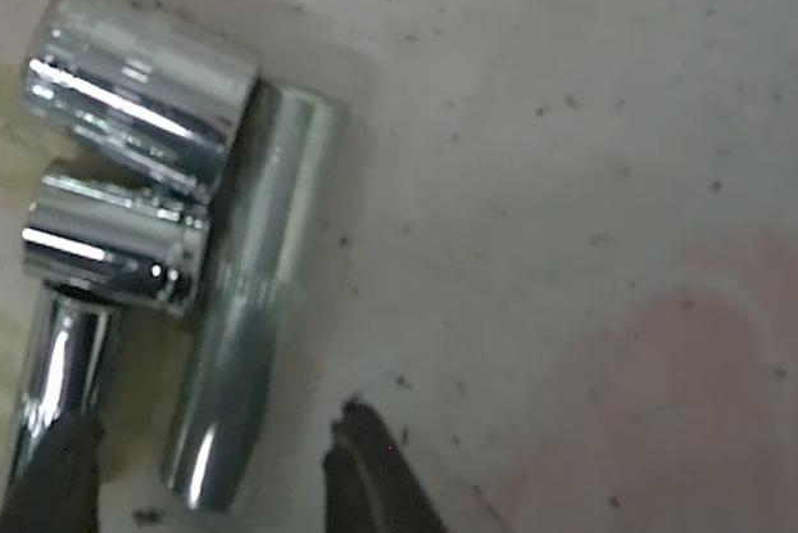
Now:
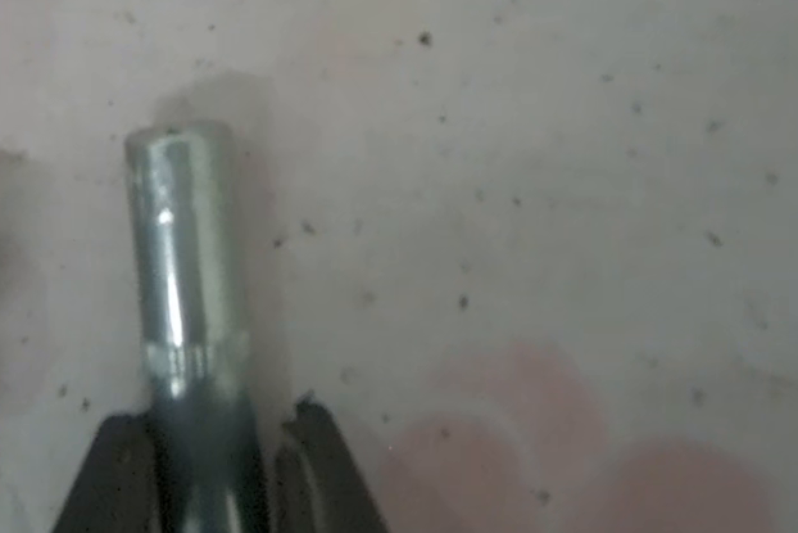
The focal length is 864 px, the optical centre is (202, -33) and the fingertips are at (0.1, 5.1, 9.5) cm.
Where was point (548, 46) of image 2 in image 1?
out of view
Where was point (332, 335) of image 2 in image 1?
[586, 202]
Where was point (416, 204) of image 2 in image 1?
[677, 90]
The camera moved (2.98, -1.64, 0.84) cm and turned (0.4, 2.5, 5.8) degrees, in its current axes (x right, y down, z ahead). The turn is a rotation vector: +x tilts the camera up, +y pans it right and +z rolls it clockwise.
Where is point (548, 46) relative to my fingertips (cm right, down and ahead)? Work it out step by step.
Match in image 1: out of view, so can't triangulate
Estimated depth ≈ 9.9 cm
Right of the camera = (x − centre x) × depth / focal length = (548 − 202) × 9.9 / 864 = 4.0 cm
Down from the camera = (y − centre y) × depth / focal length = (46 − (-33)) × 9.9 / 864 = 0.9 cm
Offset = (right, down, depth) − fingertips = (4.0, 0.9, 9.9) − (0.1, 5.1, 9.5) = (3.9, -4.2, 0.4) cm
Would the fingertips close on that exact spot? no
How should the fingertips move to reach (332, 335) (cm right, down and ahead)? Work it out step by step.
Match in image 1: (586, 202)
Lens distortion: small
Corrected for the turn = (586, 202) rotated by (-0.4, -2.5, -5.8) degrees = (564, 167)
Shift in x = 564 − 332 = 232 px
Pixels from centre = 564 − 202 = 362 px
Depth = (focal length × move right − pixels from centre × move ahead) / shift = (864 × 2.98 − 362 × 0.84) / 232 = (2574.72 − 304.08) / 232 = 2270.64 / 232 = 9.8 cm
Right of the camera ≈ 1.5 cm
Down from the camera ≈ 3.9 cm
Offset = (right, down, depth) − fingertips = (1.5, 3.9, 9.8) − (0.1, 5.1, 9.5) = (1.4, -1.2, 0.3) cm
Would the fingertips close on that exact spot? maybe
